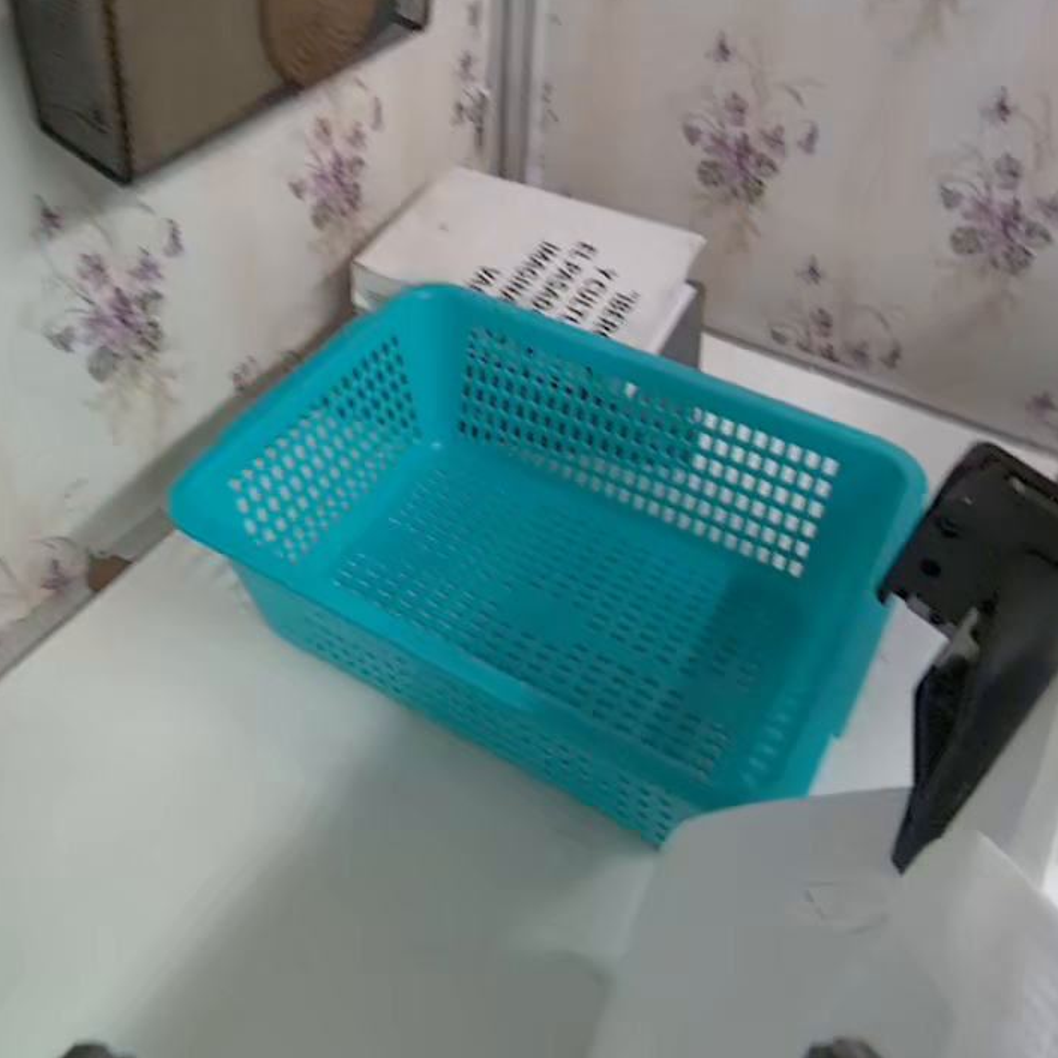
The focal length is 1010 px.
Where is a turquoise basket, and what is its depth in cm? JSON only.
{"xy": [542, 525], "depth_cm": 67.4}
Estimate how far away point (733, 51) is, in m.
0.805
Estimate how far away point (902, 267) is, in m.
0.827
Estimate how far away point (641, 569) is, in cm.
64.6
